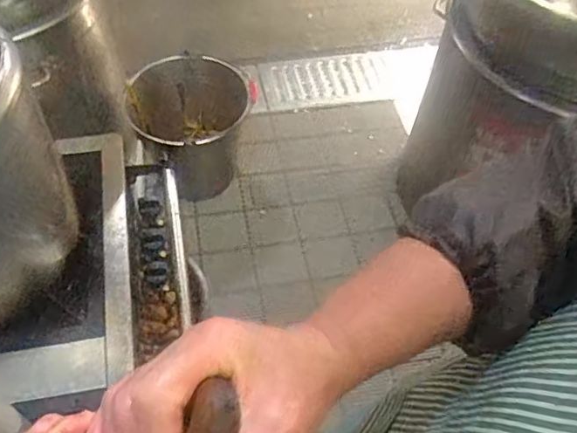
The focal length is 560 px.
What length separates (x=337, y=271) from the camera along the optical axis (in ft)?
5.358

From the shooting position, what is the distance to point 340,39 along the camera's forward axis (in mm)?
2367

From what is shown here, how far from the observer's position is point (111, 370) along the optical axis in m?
1.080

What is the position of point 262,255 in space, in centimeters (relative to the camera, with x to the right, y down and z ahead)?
(-7.9, 11.6, 166.5)

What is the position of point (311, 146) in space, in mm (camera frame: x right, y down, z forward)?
(80, -249, 1970)

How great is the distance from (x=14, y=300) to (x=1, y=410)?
1.137 feet

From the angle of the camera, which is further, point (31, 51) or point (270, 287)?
point (270, 287)

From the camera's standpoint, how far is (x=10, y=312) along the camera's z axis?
3.463 ft

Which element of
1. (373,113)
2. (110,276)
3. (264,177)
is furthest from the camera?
(373,113)

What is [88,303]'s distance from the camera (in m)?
1.140

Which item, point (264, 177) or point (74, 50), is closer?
point (74, 50)

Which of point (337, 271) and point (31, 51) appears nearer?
point (31, 51)

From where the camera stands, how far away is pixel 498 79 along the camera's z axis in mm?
1186

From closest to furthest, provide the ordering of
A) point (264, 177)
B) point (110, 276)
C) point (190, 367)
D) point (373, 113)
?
point (190, 367) < point (110, 276) < point (264, 177) < point (373, 113)

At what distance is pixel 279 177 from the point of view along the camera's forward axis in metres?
1.860

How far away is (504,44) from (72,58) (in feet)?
3.713

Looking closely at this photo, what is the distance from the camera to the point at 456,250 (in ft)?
1.065

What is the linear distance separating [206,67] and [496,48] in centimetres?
79.5

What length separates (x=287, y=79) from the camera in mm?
2183

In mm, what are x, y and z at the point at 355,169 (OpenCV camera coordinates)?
(229, -159, 1908)

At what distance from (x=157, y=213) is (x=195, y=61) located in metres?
0.517

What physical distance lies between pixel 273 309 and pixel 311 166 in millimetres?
541

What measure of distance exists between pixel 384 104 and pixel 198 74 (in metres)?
0.768
